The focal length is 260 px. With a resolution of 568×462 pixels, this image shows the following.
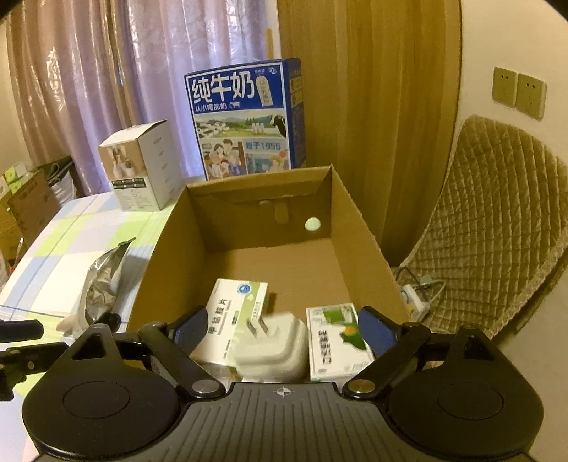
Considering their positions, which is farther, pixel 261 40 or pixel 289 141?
pixel 261 40

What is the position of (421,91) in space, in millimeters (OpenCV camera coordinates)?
(364, -407, 548)

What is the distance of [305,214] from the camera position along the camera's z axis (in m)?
0.40

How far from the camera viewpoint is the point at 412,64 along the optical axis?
50.1 centimetres

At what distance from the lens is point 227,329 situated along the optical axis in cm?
28.9

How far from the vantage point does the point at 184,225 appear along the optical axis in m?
0.33

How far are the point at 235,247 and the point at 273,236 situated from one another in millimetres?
66

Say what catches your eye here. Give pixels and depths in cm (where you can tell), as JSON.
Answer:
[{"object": "open cardboard box", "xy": [359, 227], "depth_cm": 26.8}, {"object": "white-and-green tablet box", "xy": [238, 316], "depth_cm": 30.3}, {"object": "white plug adapter", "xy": [273, 347]}, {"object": "green-and-white carton", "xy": [336, 341], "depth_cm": 23.5}, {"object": "power strip", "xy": [415, 298], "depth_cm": 65.4}]

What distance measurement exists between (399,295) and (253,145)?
426 mm

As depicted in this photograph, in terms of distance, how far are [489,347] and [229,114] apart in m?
0.53

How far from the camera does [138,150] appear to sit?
457 mm

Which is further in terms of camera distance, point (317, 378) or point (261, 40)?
point (261, 40)

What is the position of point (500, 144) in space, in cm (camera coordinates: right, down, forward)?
(47.2, -22.0, 40.4)

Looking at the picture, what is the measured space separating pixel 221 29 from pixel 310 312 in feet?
4.55

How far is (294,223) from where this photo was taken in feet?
1.33

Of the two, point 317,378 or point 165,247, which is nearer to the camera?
point 317,378

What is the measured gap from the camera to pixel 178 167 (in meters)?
0.61

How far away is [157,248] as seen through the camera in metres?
0.25
